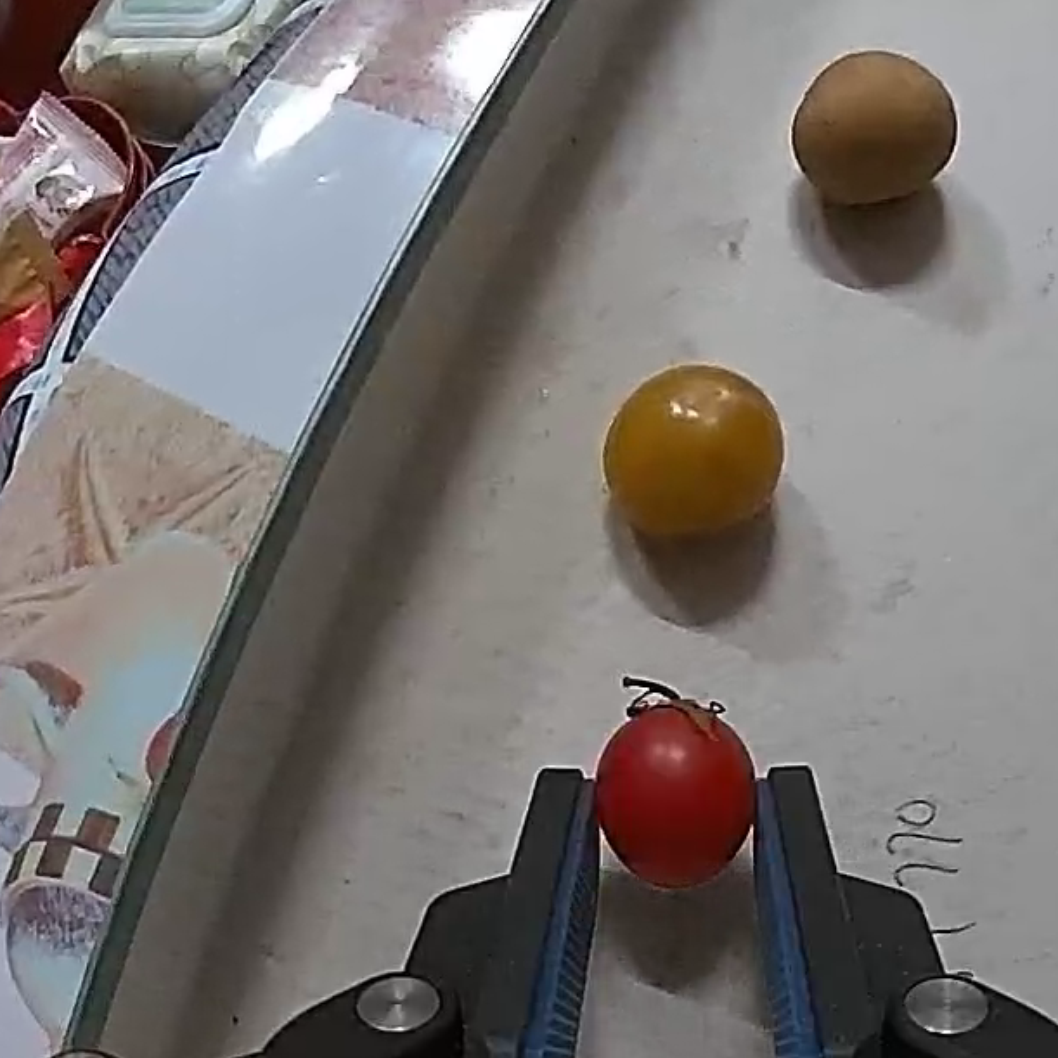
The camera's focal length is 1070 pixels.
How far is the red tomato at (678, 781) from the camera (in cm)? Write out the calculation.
Real size ≈ 2.1 cm
Opposite edges: (644, 880), (707, 702)
Size in pixels = √((707 - 644)² + (880 - 702)²) = 189 px
Depth = focal length · real size / size in pixels = 1070 · 2.1 / 189 = 11.9 cm
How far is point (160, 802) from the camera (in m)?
0.11
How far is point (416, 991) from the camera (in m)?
0.08
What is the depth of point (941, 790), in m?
0.14
